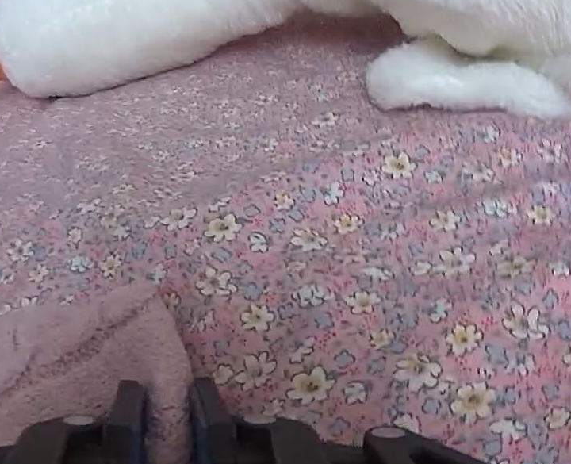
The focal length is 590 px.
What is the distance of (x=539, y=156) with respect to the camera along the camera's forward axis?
21.6 centimetres

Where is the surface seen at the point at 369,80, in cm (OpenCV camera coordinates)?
(4.3, -7.3, 28.1)

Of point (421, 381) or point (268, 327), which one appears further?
point (268, 327)

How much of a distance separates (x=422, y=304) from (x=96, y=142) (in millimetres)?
230

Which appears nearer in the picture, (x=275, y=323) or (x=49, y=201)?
(x=275, y=323)

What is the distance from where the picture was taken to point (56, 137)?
374 mm

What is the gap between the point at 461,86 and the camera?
25.8 cm

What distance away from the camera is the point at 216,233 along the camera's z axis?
0.217 m

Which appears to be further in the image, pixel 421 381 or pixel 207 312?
pixel 207 312

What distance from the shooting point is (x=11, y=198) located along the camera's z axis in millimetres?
304

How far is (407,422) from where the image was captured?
138 mm

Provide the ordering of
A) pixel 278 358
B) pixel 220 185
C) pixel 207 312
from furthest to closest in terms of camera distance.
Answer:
1. pixel 220 185
2. pixel 207 312
3. pixel 278 358

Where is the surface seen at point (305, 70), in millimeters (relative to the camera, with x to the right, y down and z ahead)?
(15, -98, 353)

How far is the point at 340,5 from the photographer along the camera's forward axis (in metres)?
0.328

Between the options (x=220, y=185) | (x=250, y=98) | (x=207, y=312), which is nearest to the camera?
(x=207, y=312)

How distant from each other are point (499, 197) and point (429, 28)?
105 millimetres

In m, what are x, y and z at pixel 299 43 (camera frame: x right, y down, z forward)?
(0.013, -0.131, 0.398)

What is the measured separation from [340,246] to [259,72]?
0.202 meters

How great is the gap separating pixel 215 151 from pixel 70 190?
7.8 centimetres

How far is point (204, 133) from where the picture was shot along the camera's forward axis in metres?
0.305

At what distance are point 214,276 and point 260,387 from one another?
0.171 ft

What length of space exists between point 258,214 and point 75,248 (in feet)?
0.254

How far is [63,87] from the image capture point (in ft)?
1.385
